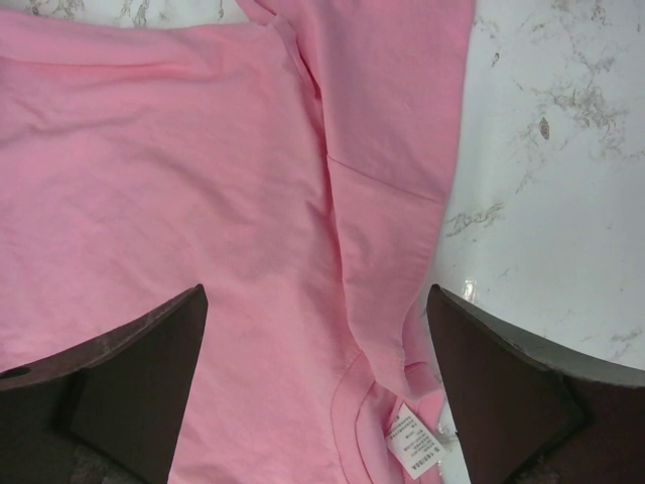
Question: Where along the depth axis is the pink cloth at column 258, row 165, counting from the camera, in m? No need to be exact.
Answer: around 0.30 m

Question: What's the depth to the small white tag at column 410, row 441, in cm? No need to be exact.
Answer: around 27 cm

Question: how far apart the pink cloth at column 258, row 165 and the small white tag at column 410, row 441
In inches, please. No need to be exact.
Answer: around 9 in

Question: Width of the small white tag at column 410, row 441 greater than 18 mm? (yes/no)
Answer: yes

